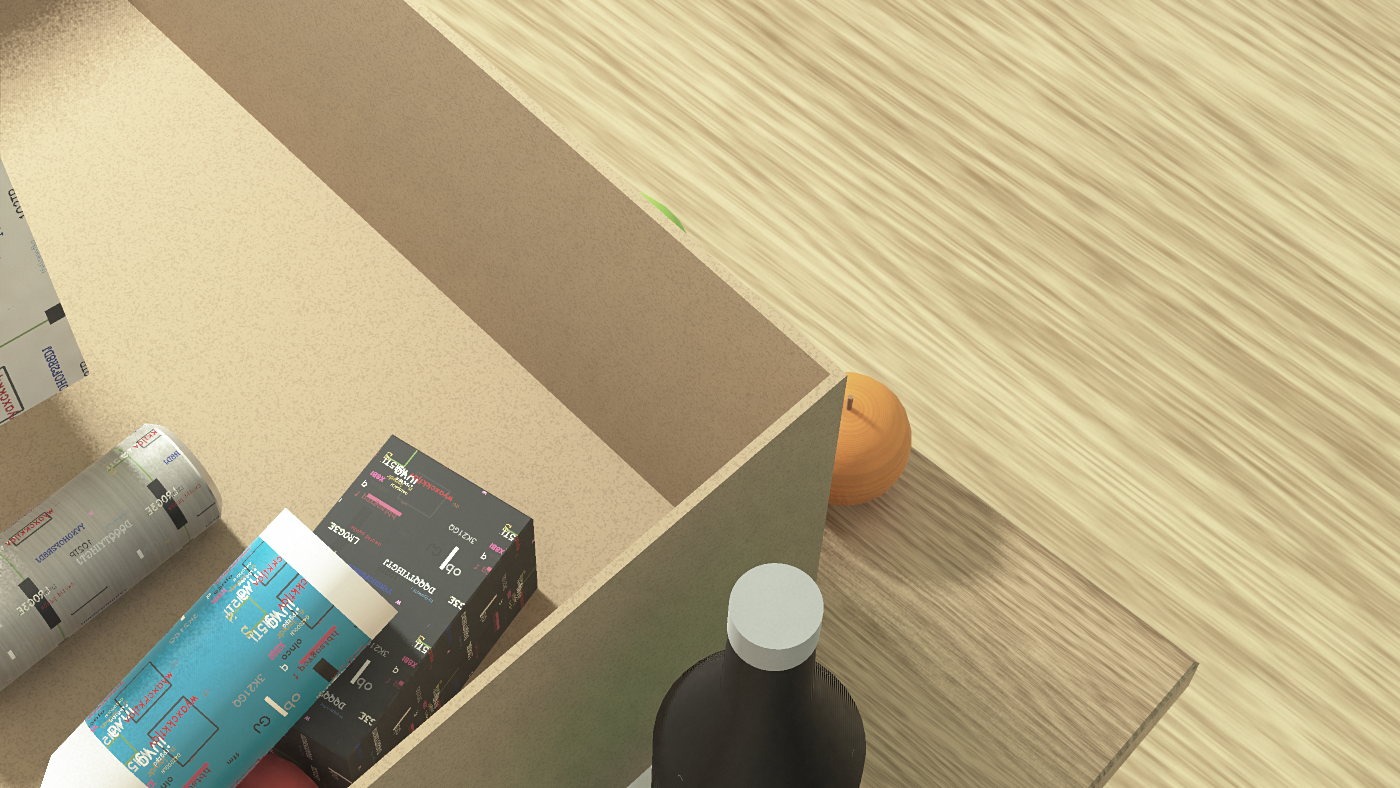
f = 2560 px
I'd like the distance from the camera to the box at (438, 595).
[A] 106 centimeters
[B] 74 centimeters
[A]
Let me know the depth of the surface at (246, 406).
[A] 118 centimeters
[B] 258 centimeters
[A]
How far is it from the box at (438, 595) over to the surface at (73, 107)?
[A] 18 centimeters
[B] 36 centimeters
[B]
Tell me if the surface at (73, 107) is nearer to the camera than 300 centimeters.
[A] No
[B] Yes
[B]
